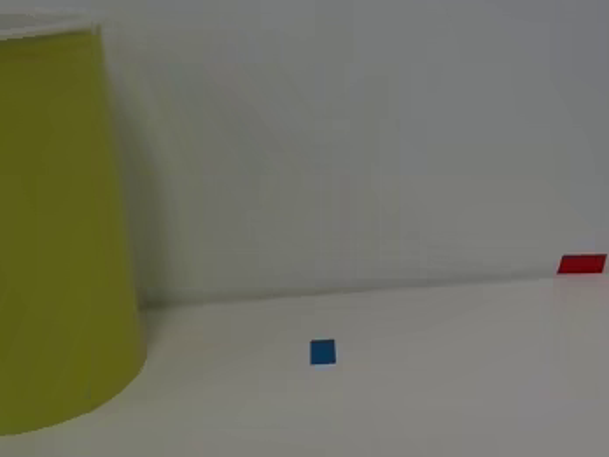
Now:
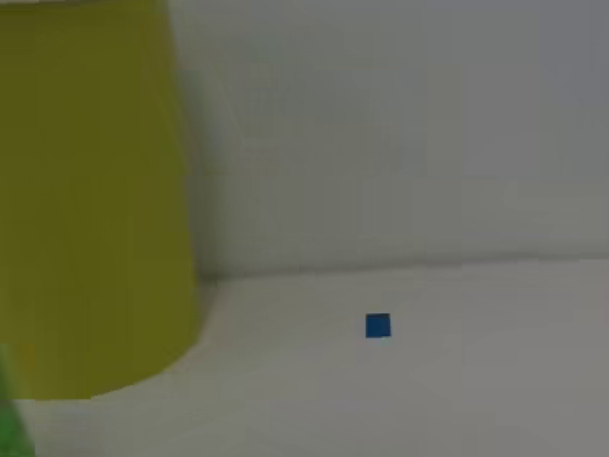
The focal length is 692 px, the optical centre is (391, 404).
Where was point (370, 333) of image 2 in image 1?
[315, 360]
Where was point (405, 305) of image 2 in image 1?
[350, 330]
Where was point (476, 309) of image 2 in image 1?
[420, 332]
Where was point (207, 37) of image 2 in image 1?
[144, 70]
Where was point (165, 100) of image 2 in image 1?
[99, 135]
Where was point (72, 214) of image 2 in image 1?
[5, 251]
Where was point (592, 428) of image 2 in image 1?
[531, 449]
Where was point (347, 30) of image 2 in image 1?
[284, 62]
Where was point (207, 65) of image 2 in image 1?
[145, 97]
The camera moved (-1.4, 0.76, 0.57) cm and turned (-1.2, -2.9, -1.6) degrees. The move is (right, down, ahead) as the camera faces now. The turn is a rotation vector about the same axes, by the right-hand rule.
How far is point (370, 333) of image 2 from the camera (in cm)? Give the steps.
Same point in image 1: (315, 360)
Lens distortion: small
With the camera's turn undone = (315, 360) rotated by (1.2, 2.9, 1.6) degrees = (352, 344)
Parallax in x = 352 - 370 = -18 px
Pixels from centre = 352 - 391 = -39 px
Depth = (focal length * move right - pixels from centre * move ahead) / parallax = (692 * (-1.4) - (-39) * 0.57) / (-18) = (-968.8 - (-22.23)) / (-18) = -946.57 / (-18) = 52.6 cm
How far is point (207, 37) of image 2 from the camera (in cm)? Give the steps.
Same point in image 1: (144, 70)
Lens distortion: small
With the camera's turn undone = (144, 70) rotated by (1.2, 2.9, 1.6) degrees = (190, 51)
Parallax in x = 190 - 207 = -17 px
Pixels from centre = 190 - 391 = -201 px
Depth = (focal length * move right - pixels from centre * move ahead) / parallax = (692 * (-1.4) - (-201) * 0.57) / (-17) = (-968.8 - (-114.57)) / (-17) = -854.23 / (-17) = 50.2 cm
